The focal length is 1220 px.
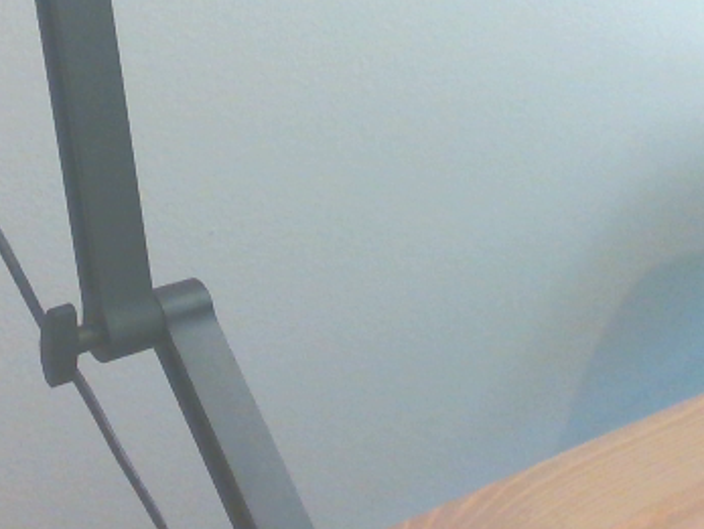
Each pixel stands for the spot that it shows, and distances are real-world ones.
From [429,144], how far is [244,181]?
127 millimetres

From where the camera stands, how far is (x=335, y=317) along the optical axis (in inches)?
28.61

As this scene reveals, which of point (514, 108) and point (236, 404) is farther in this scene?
point (514, 108)

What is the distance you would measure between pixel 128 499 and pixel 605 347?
39.6cm

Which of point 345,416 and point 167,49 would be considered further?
point 345,416

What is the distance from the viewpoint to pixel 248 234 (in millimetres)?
658

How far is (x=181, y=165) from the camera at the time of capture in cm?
61.2

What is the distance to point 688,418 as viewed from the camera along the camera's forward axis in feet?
1.630

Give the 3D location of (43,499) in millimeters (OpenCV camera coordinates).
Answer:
(-159, 121, 636)

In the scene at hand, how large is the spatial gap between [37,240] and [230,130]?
0.117 m

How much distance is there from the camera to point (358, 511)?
81.8cm

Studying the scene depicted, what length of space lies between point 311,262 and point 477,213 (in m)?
0.127

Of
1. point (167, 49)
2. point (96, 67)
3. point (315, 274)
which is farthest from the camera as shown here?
point (315, 274)

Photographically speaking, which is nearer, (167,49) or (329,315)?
(167,49)

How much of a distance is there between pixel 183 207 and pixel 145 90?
0.071m

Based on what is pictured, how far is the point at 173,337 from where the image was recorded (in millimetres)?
451

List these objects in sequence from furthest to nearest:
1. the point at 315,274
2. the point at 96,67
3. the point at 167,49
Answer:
1. the point at 315,274
2. the point at 167,49
3. the point at 96,67

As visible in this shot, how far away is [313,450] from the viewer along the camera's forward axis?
0.765 meters

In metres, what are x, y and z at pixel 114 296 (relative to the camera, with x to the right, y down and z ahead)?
(-0.086, 0.012, 0.440)

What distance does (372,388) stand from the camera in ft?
2.542

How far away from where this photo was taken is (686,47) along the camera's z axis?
2.693 ft

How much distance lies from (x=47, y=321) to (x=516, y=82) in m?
0.388

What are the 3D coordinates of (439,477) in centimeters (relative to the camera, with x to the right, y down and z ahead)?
(5.9, 14.6, 85.7)
